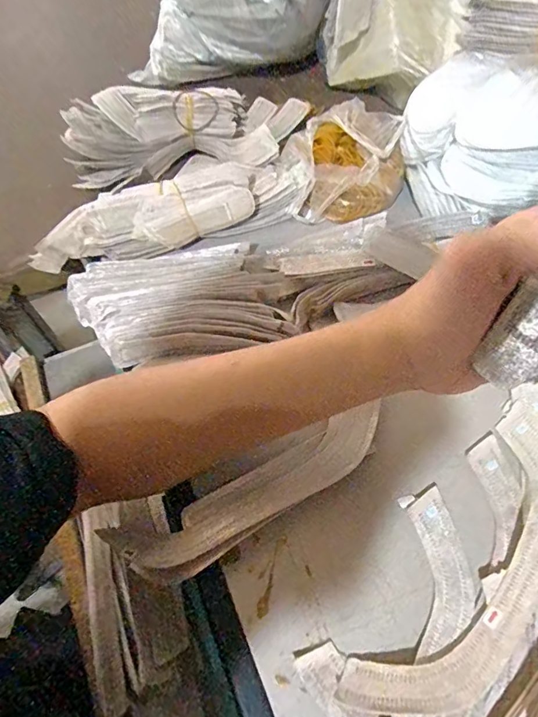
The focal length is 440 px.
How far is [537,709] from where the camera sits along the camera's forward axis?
0.22m

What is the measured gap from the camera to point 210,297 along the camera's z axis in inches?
14.19

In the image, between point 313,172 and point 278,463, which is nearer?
point 278,463

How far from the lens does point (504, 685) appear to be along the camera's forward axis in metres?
0.24

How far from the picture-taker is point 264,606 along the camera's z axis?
0.28 meters

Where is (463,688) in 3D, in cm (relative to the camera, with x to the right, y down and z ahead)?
(10.5, 17.8, 23.7)

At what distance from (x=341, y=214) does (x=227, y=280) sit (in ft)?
0.45

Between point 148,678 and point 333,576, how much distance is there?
163mm

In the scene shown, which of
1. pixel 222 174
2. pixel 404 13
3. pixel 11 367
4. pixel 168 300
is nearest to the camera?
pixel 168 300

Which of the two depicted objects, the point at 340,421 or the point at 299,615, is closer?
the point at 299,615

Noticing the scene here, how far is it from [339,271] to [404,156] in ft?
0.51

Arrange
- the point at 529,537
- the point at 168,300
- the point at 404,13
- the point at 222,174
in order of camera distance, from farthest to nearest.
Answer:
the point at 404,13, the point at 222,174, the point at 168,300, the point at 529,537

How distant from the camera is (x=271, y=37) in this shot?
50.7 centimetres

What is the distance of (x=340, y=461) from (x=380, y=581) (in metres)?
0.08

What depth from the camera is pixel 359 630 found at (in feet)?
0.88

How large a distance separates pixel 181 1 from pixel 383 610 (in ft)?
2.15

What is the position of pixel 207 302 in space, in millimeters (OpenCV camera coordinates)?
(-50, -46, 358)

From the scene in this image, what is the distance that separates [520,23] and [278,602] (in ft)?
1.58

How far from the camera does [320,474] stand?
0.30 m

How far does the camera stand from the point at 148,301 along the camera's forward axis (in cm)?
36.3

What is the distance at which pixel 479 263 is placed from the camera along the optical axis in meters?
0.18

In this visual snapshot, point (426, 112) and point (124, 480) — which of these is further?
point (426, 112)

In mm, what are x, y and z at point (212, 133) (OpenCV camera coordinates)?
(-61, -242, 473)
